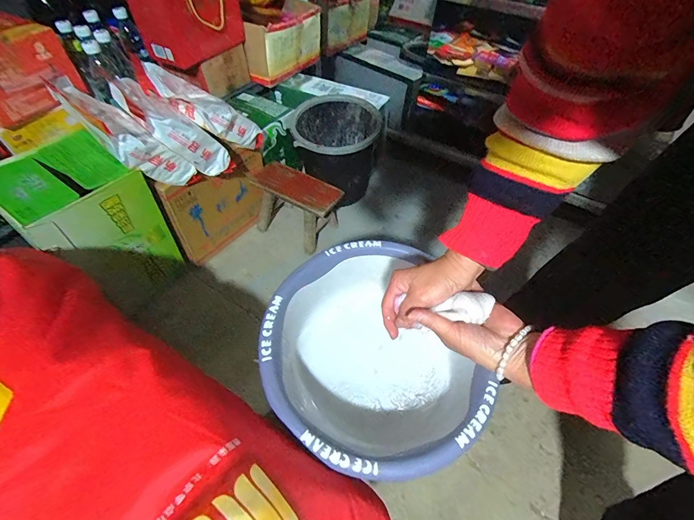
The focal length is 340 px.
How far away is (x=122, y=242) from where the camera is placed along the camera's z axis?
76.2 cm

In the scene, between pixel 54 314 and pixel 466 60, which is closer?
pixel 54 314

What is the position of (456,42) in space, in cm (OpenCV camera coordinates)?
(36.9, -73.4, 113.1)

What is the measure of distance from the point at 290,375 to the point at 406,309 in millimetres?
256

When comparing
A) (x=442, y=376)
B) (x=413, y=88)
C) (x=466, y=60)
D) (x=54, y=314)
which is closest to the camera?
(x=54, y=314)

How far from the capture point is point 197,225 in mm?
905

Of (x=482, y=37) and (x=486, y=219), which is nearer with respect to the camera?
(x=486, y=219)

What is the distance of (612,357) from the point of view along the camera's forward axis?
0.261 m

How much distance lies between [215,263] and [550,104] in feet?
2.941

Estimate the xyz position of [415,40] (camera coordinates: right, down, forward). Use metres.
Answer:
(0.289, -0.922, 1.412)

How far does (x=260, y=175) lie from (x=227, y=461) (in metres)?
0.777

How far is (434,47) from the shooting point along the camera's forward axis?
3.661ft

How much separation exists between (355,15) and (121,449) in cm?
150.2

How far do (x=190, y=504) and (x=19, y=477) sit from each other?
160 millimetres

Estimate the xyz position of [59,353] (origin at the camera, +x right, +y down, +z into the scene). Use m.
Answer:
(-0.326, 0.106, 0.382)

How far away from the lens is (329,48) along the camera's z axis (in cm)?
122.6

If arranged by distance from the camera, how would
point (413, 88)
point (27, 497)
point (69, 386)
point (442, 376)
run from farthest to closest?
point (413, 88) > point (442, 376) > point (69, 386) > point (27, 497)

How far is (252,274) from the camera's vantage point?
0.999 metres

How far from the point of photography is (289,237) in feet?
3.544

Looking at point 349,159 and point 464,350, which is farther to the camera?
point 349,159

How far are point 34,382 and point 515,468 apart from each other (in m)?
0.801

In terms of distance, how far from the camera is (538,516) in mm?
633

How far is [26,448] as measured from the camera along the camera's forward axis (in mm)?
317
